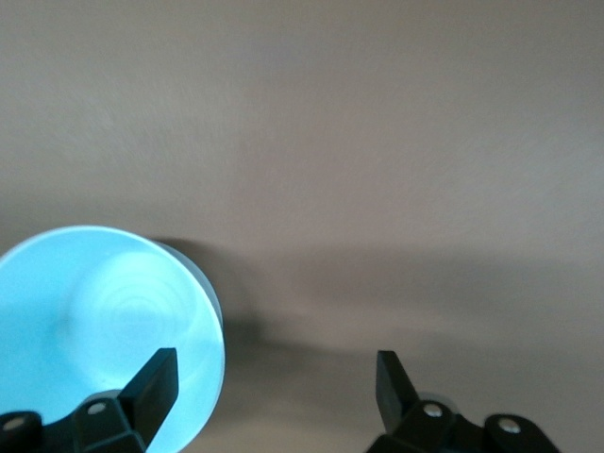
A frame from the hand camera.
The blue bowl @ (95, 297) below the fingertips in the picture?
no
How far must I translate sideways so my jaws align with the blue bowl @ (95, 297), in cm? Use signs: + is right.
-10.5
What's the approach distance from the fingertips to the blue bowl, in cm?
4.1
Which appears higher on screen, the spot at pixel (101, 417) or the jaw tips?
the jaw tips
